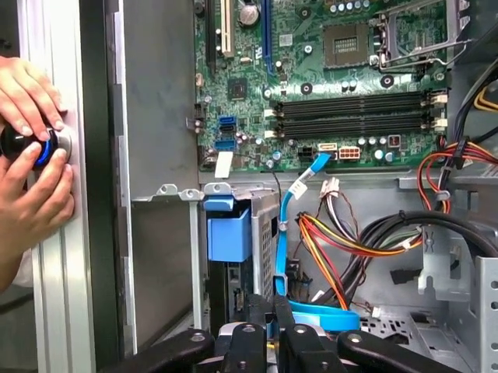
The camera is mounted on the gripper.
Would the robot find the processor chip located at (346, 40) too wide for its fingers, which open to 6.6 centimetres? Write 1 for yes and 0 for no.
0
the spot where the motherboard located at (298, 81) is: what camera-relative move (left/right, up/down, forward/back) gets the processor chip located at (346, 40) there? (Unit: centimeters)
left by 4.5 centimetres / down by 3.5 centimetres / forward by 1.4 centimetres
